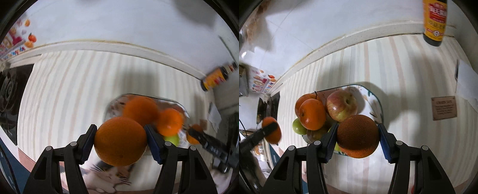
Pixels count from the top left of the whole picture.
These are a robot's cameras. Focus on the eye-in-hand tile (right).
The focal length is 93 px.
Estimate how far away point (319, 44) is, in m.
0.273
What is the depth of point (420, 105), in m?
0.160
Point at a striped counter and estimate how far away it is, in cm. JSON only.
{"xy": [403, 74], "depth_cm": 18.7}
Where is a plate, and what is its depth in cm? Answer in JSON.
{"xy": [375, 103], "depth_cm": 17.6}
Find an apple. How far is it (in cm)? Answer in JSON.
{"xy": [342, 107], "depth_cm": 16.1}
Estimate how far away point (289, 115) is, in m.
0.360
